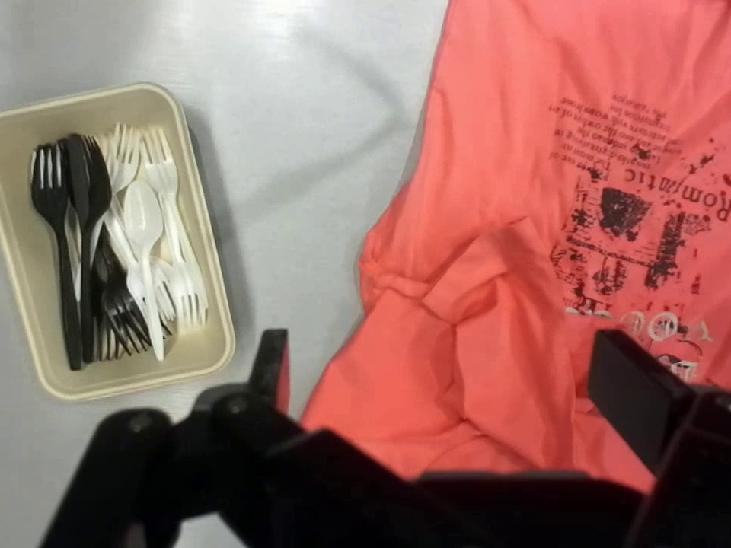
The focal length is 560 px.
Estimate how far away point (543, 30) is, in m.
0.438
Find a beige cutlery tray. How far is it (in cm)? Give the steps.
Pixel: (138, 105)
Opposite edges: (71, 96), (144, 388)
Apparent size = √((144 − 71)² + (388 − 96)²) = 301 px
Real size ≈ 22.6 cm
Depth = focal length × real size ÷ apparent size = 560 × 22.6 ÷ 301 = 42.0 cm
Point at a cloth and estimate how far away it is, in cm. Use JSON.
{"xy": [598, 210], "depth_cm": 45.5}
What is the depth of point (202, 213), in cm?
42.1
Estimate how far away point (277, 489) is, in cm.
9.5
